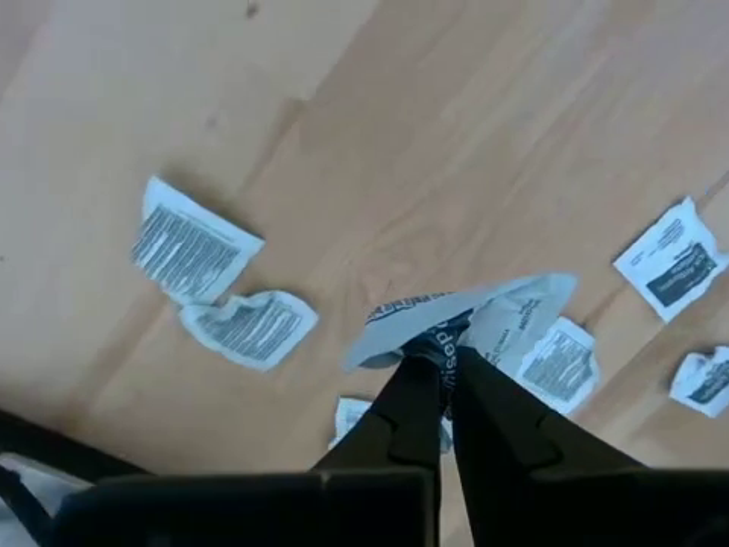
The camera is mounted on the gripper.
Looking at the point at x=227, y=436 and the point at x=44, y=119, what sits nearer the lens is the point at x=44, y=119.
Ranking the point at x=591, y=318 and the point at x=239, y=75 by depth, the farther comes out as the point at x=591, y=318.
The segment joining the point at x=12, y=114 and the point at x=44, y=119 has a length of 11 millimetres.
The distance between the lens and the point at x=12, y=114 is 203 millimetres.
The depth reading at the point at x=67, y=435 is 268 millimetres.
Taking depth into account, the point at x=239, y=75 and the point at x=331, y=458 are 186 millimetres apart.
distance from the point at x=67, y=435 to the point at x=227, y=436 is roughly 82 millimetres
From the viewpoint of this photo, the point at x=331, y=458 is 61 millimetres away.
